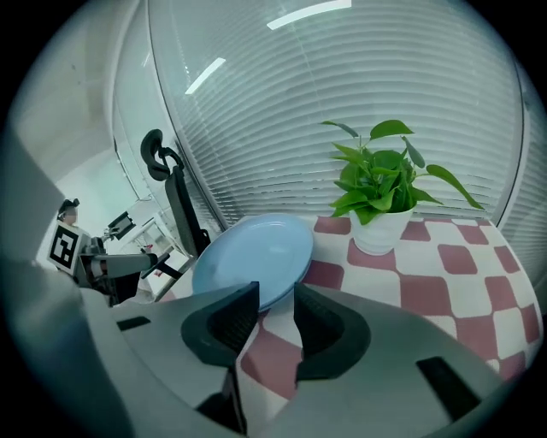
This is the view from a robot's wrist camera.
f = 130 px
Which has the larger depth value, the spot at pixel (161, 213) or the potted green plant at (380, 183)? The spot at pixel (161, 213)
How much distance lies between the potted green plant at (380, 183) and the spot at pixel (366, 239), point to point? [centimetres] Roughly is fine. 9 centimetres
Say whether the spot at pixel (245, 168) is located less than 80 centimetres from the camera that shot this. Yes
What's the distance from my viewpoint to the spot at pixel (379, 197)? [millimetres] 141 millimetres
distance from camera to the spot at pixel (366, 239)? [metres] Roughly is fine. 0.17 metres
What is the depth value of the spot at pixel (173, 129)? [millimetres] 391 millimetres
